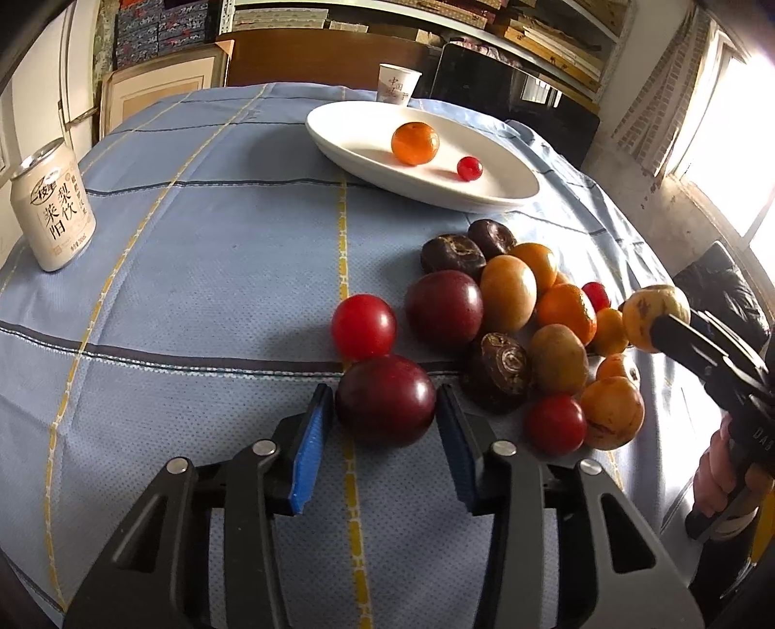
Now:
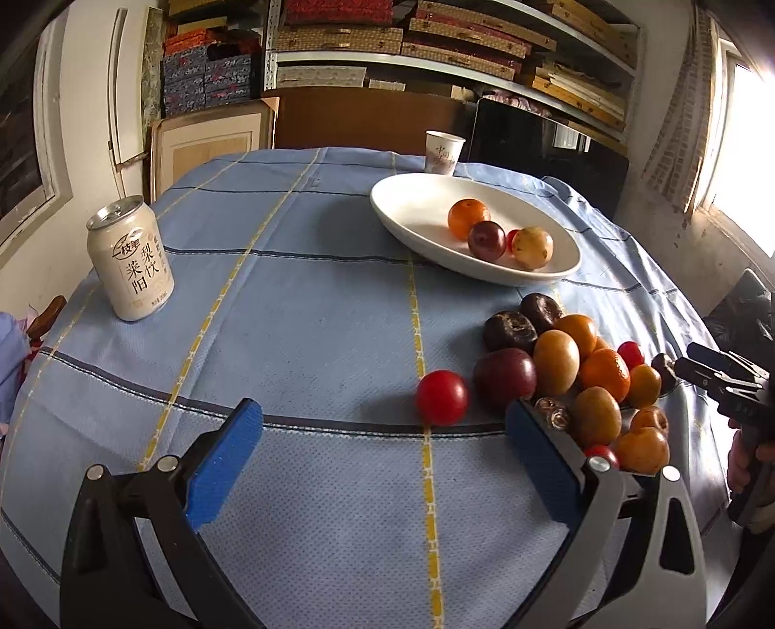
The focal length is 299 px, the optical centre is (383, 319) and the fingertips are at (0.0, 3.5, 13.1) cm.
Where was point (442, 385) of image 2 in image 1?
[362, 312]
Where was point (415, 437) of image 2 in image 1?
[333, 377]
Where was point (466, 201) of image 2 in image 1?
[412, 123]
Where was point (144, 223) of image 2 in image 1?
[61, 163]
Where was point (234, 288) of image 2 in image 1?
[151, 222]
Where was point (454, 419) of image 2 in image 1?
[376, 354]
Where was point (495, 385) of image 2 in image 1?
[430, 314]
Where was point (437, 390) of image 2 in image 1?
[356, 318]
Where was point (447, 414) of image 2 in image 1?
[368, 348]
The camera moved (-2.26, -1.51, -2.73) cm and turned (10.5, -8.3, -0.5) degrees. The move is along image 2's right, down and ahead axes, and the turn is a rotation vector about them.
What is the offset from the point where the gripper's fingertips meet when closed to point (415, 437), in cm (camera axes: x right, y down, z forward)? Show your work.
Same point in image 1: (333, 377)
Lens distortion: too large to triangulate
Estimated depth ≈ 15.7 cm
Right of the camera ≈ 1.8 cm
Down from the camera ≈ 6.6 cm
From the fingertips = (right, down, depth) - fingertips = (1.8, 6.6, 15.7) - (0.0, 3.5, 13.1) = (1.8, 3.1, 2.6) cm
Between the fingers? no
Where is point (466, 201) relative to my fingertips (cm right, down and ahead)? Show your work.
Same point in image 1: (412, 123)
Lens distortion: too large to triangulate
Estimated depth ≈ 29.4 cm
Right of the camera ≈ 8.9 cm
Down from the camera ≈ -12.7 cm
From the fingertips = (right, down, depth) - fingertips = (8.9, -12.7, 29.4) - (0.0, 3.5, 13.1) = (8.9, -16.2, 16.3) cm
Between the fingers? no
